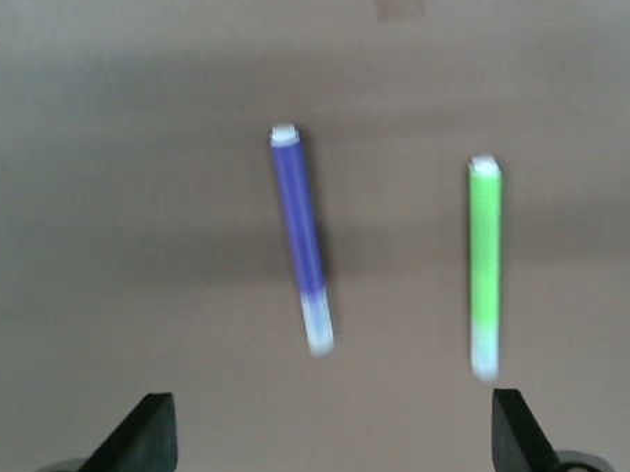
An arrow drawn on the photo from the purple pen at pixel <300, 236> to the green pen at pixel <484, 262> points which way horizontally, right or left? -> right
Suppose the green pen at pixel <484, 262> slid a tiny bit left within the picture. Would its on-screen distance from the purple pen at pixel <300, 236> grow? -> no
